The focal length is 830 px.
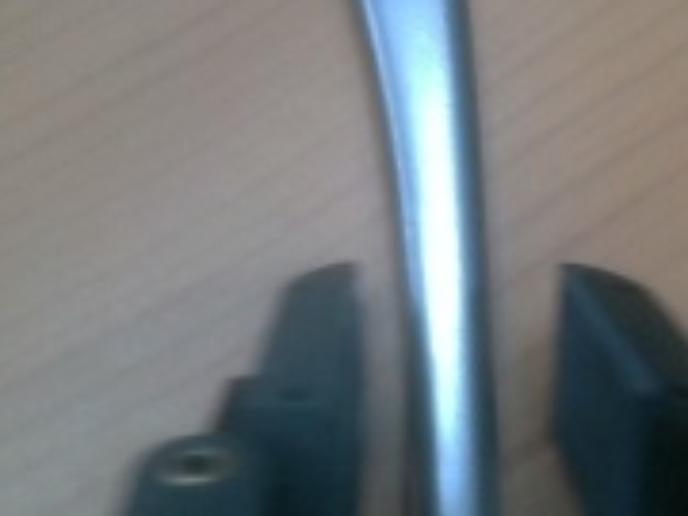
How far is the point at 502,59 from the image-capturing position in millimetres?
128

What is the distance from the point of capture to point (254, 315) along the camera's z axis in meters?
0.116

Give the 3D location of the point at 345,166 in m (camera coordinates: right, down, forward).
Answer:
(0.000, -0.013, 0.120)

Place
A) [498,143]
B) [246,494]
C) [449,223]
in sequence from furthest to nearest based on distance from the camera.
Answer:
[498,143]
[449,223]
[246,494]

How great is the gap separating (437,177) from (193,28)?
4.8 centimetres

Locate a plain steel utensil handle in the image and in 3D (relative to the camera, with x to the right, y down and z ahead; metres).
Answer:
(437, 261), at (0.011, 0.001, 0.097)

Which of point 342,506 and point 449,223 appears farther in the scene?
point 449,223

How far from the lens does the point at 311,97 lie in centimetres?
12.4

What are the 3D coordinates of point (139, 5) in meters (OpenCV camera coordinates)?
(-0.030, -0.038, 0.127)

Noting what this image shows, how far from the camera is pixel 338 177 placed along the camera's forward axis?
12.1 cm

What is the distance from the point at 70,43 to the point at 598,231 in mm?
82

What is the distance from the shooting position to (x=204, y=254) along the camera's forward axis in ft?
0.386

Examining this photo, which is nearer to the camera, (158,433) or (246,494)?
(246,494)

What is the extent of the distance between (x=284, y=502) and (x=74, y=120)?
0.238 ft

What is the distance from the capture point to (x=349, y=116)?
121mm

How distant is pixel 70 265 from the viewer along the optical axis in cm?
11.6

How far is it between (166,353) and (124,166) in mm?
28

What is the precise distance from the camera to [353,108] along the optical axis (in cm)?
12.1
